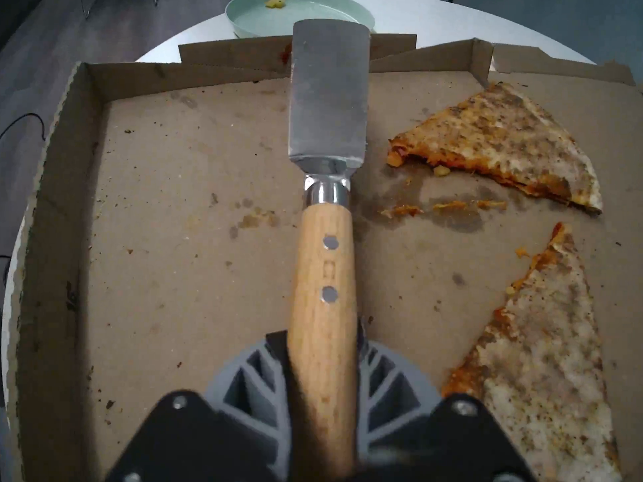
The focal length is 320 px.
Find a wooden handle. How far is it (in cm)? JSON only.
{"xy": [323, 323], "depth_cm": 9.9}
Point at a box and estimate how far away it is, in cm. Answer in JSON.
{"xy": [154, 266], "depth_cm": 19.1}
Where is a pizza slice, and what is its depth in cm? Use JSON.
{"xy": [532, 367], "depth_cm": 16.4}
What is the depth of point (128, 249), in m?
0.195
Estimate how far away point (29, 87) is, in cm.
149.3
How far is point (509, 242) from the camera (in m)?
0.228
